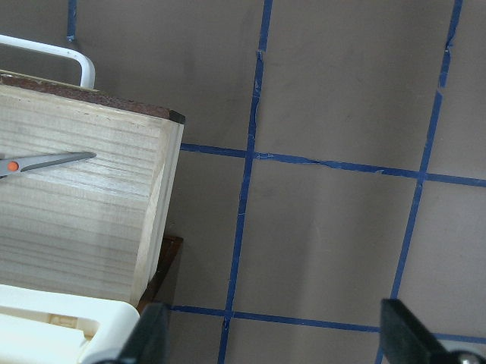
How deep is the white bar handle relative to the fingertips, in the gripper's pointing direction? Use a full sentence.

To be level with the white bar handle, the gripper must still advance 172 mm.

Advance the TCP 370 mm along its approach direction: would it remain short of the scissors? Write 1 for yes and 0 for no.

0

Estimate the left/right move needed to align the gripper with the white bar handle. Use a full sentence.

Lining my fingers up with the white bar handle takes a sideways move of 155 mm to the left.

